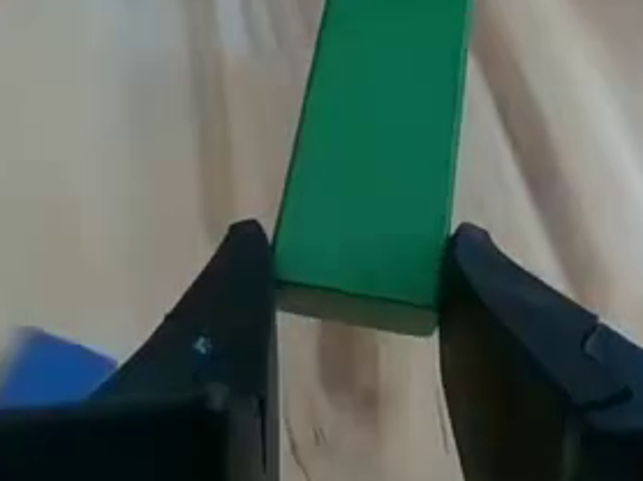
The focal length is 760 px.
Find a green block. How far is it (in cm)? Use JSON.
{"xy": [378, 112], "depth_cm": 11.3}
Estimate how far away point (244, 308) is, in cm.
7.9
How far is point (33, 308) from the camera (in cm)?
19.3
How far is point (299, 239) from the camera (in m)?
0.10
